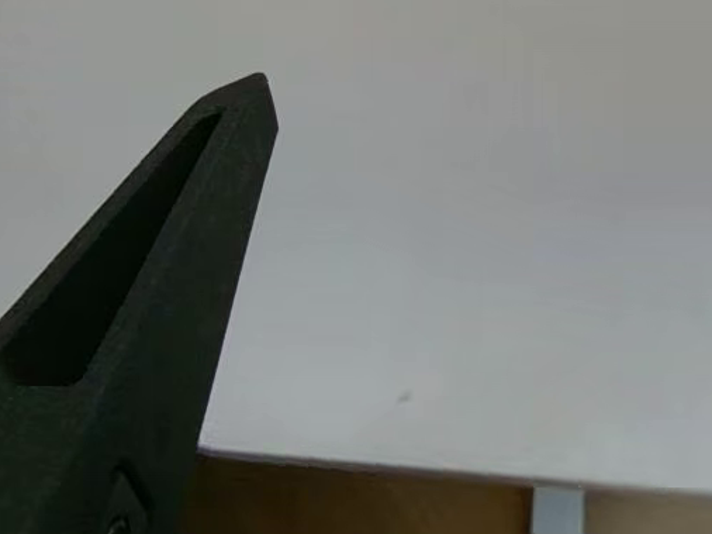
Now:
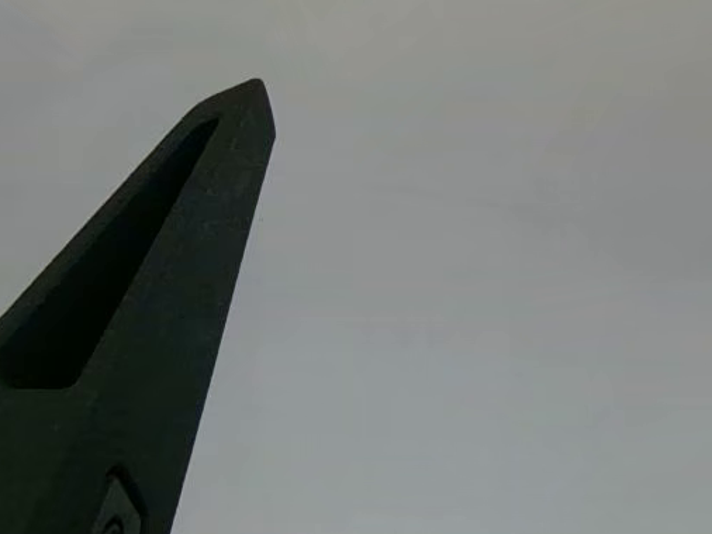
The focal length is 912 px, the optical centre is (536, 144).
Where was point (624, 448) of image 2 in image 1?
[471, 333]
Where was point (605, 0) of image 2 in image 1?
out of view
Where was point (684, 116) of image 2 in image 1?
[551, 69]
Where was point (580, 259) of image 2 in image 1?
[456, 187]
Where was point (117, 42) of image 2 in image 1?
out of view
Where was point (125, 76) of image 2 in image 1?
out of view
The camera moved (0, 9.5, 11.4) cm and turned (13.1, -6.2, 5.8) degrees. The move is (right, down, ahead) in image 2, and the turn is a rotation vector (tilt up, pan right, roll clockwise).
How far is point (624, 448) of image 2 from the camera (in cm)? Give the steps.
Same point in image 1: (471, 333)
Lens distortion: small
With the camera's turn undone = (471, 333) rotated by (-13.1, 6.2, -5.8) degrees = (601, 566)
Shift in y = 566 - 448 = 118 px
Pixels from centre = 566 - 144 = 422 px
Depth = (focal length * move down - pixels from centre * move ahead) / shift = (912 * 9.5 - 422 * 11.4) / 118 = (8664 - 4810.8) / 118 = 3853.2 / 118 = 32.7 cm
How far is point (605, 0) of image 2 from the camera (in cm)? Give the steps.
Same point in image 1: out of view, so can't triangulate
Depth by eye ~ 53.0 cm
